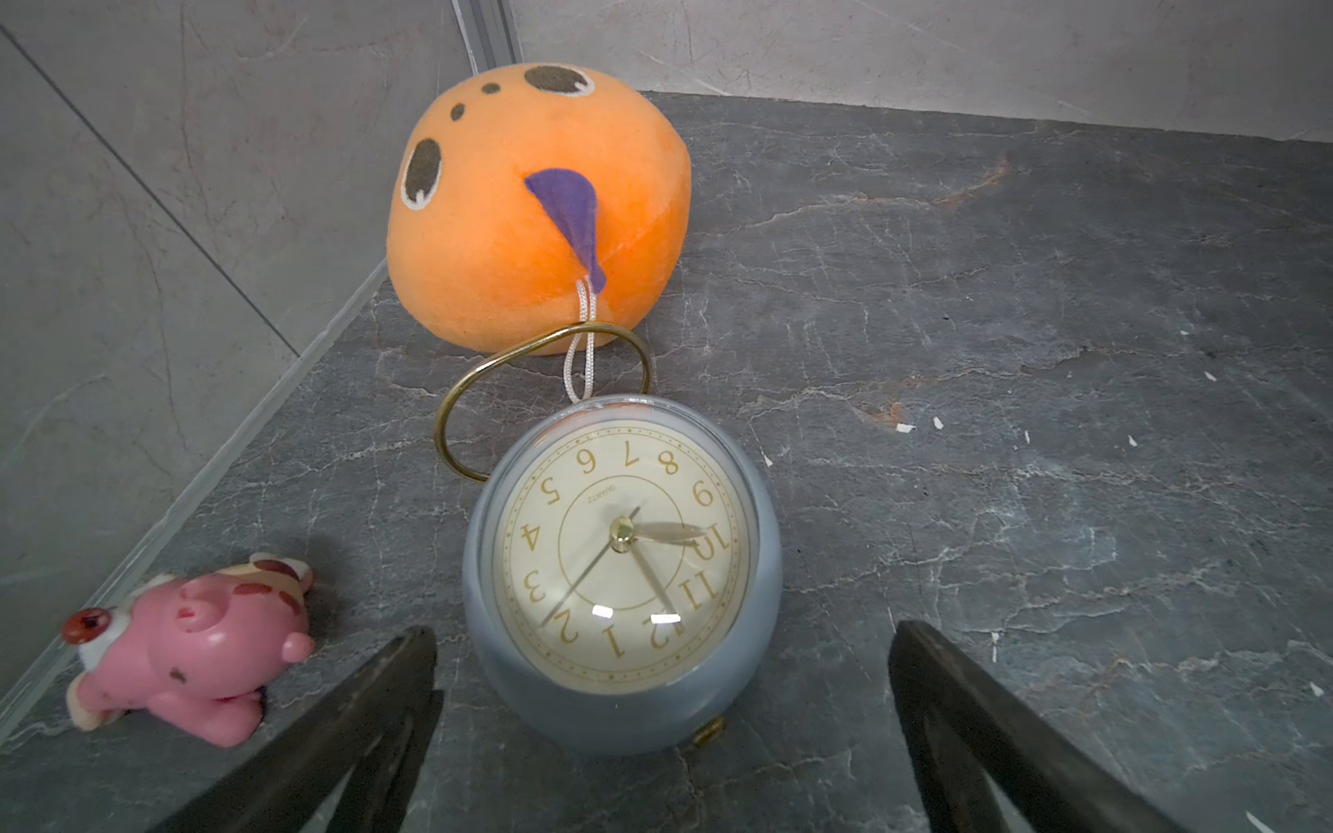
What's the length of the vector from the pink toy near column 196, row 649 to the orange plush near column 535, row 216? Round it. ~0.14 meters.
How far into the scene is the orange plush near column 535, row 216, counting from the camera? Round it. ~0.14 meters.
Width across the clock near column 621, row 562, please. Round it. ~0.08 meters.
